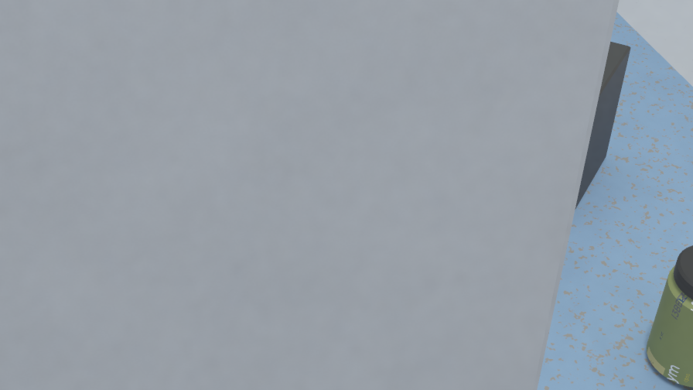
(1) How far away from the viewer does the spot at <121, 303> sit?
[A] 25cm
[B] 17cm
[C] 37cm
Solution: [C]
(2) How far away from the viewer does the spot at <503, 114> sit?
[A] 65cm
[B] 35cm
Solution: [B]
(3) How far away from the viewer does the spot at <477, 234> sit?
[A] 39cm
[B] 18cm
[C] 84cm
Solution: [A]
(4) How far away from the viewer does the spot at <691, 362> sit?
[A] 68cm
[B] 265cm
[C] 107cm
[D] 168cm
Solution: [A]
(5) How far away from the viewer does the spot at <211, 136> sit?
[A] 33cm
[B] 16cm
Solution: [A]
